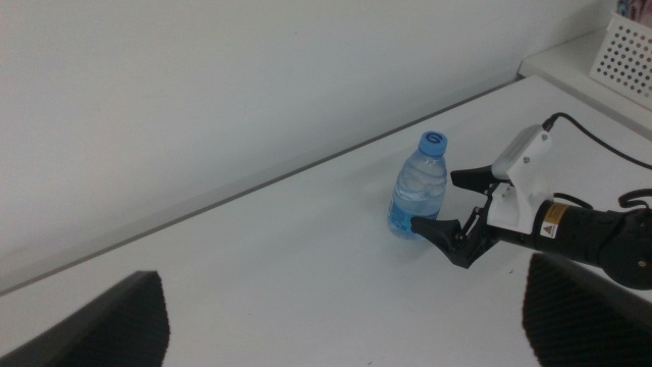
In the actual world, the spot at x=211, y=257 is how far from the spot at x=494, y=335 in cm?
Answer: 36.2
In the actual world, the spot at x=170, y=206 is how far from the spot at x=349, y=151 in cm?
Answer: 32.4
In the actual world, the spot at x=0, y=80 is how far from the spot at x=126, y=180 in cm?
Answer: 19.8
